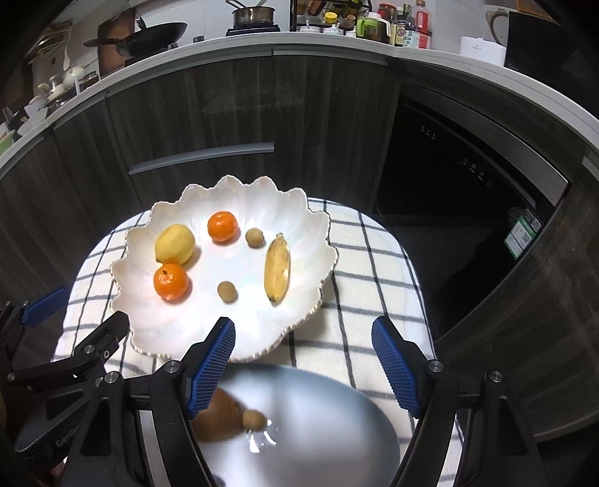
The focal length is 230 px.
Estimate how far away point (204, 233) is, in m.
0.340
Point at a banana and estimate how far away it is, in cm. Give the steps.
Location: (277, 264)
Opposite edges: (264, 267), (289, 269)
Span in pixels = √((289 - 264)² + (269 - 267)²) = 25 px
Physical span ≈ 3.1 cm
Distance from the camera = focal length × physical span / span in pixels = 230 × 3.1 / 25 = 28.5 cm
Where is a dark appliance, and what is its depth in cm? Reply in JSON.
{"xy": [467, 196], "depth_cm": 39.6}
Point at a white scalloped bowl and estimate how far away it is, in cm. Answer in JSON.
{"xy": [165, 328], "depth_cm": 23.2}
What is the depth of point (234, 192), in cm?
34.4
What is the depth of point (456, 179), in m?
0.417
